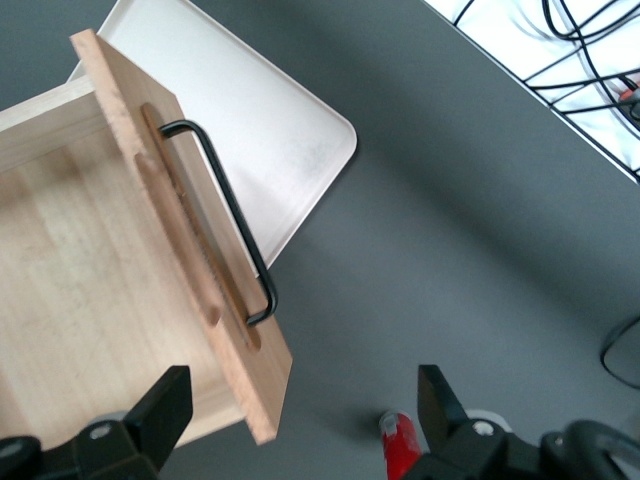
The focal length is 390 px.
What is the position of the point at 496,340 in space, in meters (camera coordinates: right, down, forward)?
(0.253, 0.149, 0.567)

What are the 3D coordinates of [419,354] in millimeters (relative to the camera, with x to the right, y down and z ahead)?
(141, 170, 573)

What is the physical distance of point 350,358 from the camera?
577 millimetres

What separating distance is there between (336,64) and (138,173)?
1.195 feet

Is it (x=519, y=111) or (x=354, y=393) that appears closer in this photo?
(x=519, y=111)

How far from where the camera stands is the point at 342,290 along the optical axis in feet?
1.853

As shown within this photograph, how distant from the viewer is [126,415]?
0.110 meters

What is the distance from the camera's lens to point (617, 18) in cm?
52.4

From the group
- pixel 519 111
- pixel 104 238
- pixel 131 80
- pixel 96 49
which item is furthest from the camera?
pixel 519 111

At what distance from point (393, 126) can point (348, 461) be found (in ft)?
1.676

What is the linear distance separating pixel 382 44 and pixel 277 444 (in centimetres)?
61.1

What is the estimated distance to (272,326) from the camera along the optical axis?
38.2cm

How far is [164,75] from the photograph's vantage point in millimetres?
536

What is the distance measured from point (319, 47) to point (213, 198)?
30.7 centimetres

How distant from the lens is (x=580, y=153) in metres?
0.532

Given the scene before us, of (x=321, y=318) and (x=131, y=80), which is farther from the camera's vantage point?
(x=321, y=318)

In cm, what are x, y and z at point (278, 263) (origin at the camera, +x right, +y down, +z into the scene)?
(-6.8, 3.4, 56.3)

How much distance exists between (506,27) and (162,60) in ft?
1.567

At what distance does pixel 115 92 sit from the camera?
248 mm

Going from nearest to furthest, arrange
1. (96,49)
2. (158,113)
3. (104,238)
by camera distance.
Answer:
(96,49), (158,113), (104,238)

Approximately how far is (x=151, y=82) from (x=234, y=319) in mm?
215

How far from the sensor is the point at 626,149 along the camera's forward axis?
1.770ft
